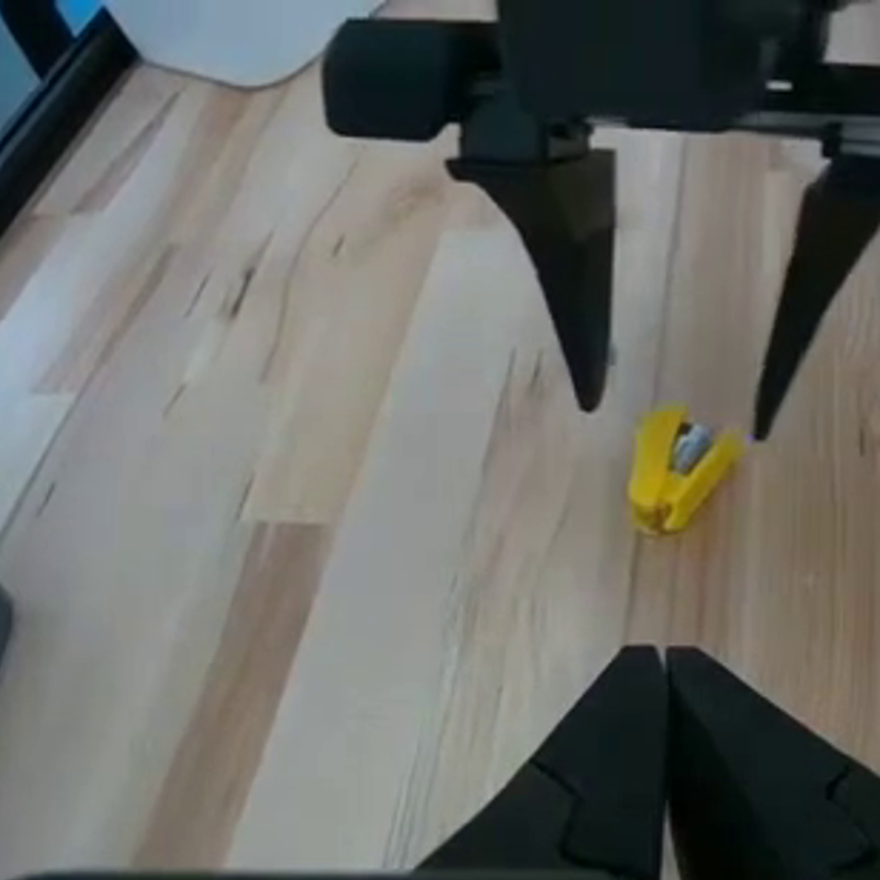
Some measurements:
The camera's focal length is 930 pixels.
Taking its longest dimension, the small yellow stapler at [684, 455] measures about 35mm.
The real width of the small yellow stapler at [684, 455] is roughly 25mm.
